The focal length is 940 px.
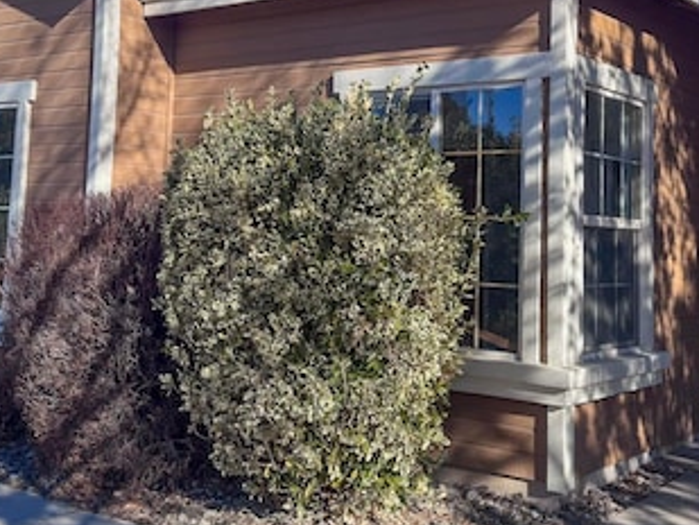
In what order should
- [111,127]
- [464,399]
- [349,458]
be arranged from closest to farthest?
[349,458], [464,399], [111,127]

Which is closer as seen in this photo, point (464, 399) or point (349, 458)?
point (349, 458)

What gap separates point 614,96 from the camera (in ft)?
19.3

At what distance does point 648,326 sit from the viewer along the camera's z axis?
6.29m

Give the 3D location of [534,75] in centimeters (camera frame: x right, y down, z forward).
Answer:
(110, -110, 547)

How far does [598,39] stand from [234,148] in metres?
2.35

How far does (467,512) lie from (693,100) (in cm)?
357

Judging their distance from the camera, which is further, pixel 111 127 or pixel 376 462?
pixel 111 127

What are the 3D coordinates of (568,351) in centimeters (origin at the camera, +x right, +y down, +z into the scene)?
(124, 49, 540)

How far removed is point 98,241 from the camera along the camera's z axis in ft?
19.6

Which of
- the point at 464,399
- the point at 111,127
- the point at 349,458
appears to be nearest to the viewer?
the point at 349,458

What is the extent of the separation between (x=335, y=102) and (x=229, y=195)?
82cm

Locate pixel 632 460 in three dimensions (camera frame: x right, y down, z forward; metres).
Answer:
(1.82, 1.26, 6.23)

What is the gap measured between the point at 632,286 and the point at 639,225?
1.33 feet

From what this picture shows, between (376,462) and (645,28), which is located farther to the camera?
(645,28)

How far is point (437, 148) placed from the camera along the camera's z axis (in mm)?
5939

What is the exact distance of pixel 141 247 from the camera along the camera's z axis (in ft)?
19.0

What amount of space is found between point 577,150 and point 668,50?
1668 mm

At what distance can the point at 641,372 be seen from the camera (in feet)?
19.8

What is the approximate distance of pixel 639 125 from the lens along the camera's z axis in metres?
6.24

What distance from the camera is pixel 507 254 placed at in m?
5.69

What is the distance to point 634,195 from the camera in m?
6.20

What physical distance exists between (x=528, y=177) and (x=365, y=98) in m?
1.10
